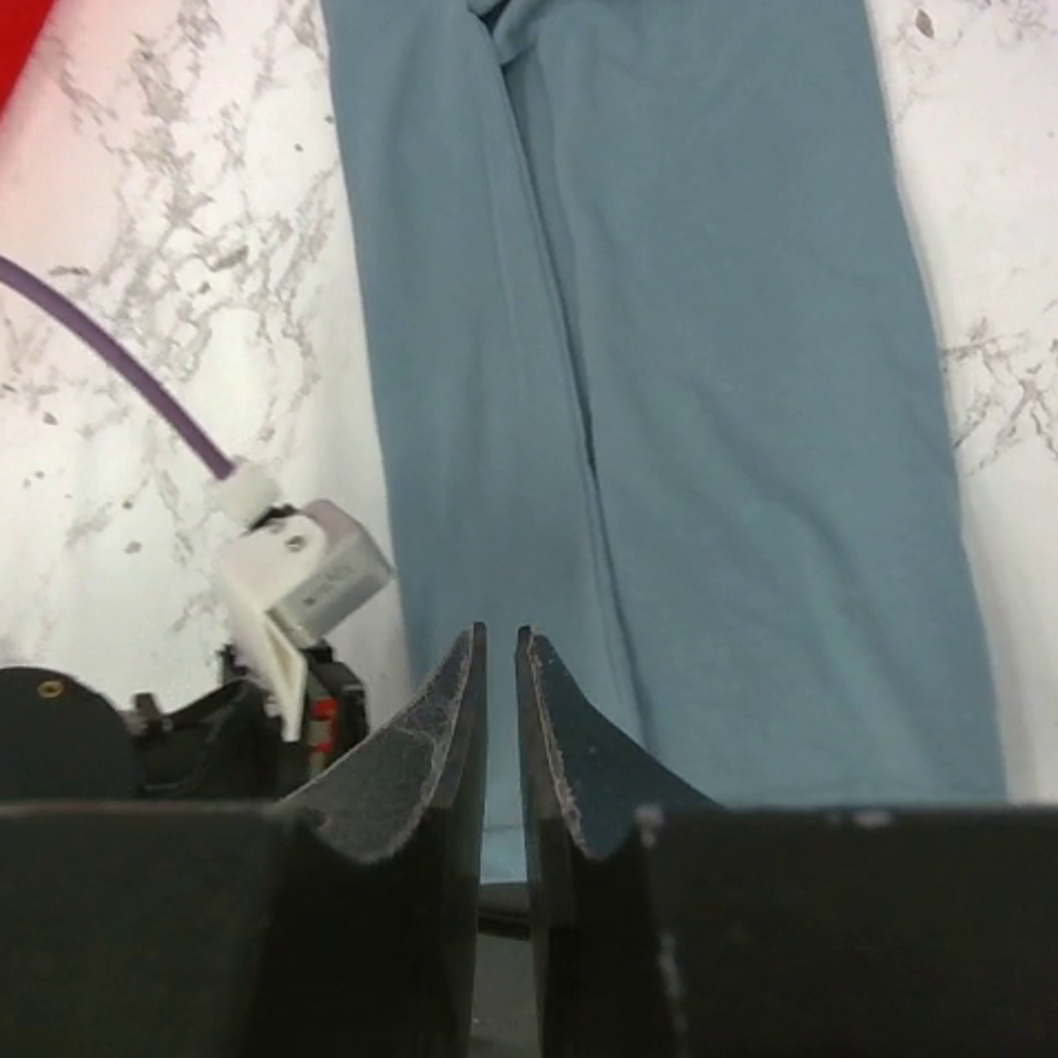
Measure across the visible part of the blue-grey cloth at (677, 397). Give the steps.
Actual size ≈ 24.9 cm
Edge pixels: (384, 445), (934, 356)
Size in the image = √((934 − 384)² + (445 − 356)²) = 557 px
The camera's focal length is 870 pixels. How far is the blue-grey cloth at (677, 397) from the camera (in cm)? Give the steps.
Distance from the camera = focal length × actual size / size in the image = 870 × 24.9 / 557 = 38.9 cm
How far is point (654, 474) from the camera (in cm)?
38.2
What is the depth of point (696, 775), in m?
0.086
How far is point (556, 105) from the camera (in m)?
0.413
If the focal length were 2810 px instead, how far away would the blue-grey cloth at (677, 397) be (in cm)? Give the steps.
Distance from the camera = focal length × actual size / size in the image = 2810 × 24.9 / 557 = 125.6 cm
